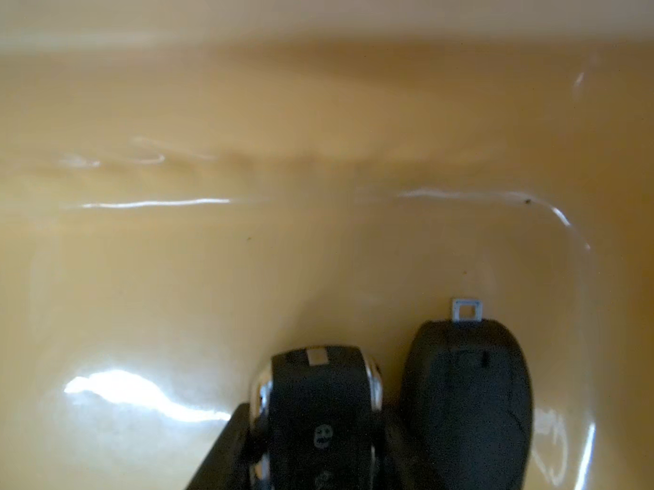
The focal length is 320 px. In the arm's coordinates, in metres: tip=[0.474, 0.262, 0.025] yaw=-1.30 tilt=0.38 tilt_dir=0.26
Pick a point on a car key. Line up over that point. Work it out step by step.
Car key: at (318, 418)
Spot straight below the gripper: (328, 418)
Gap right in the picture ≈ -0.003 m
Gap up in the picture ≈ 0.012 m
Picture right, in the arm's axes = (cos(yaw), sin(yaw)) = (cos(-1.30), sin(-1.30)) = (0.267, -0.964)
Picture up, in the arm's axes = (-sin(yaw), cos(yaw)) = (0.964, 0.267)
Move = gap right × picture right + gap up × picture up = -0.003 × (0.267, -0.964) + 0.012 × (0.964, 0.267) = (0.011, 0.006) m
Goal = tip + move = (0.474, 0.262) + (0.011, 0.006) = (0.485, 0.268) m
Distance to move = √(0.011² + 0.006²) = 0.013 m
Lined up already (within 0.02 m)? 0.013 < 0.02, so yes
